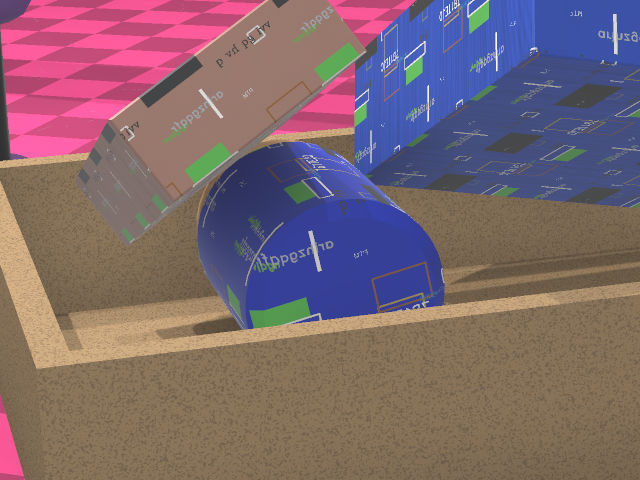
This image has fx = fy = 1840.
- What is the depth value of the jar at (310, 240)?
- 71.8cm.
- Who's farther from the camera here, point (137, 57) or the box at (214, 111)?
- Point (137, 57).
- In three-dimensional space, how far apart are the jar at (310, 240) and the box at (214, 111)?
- 9.6cm.
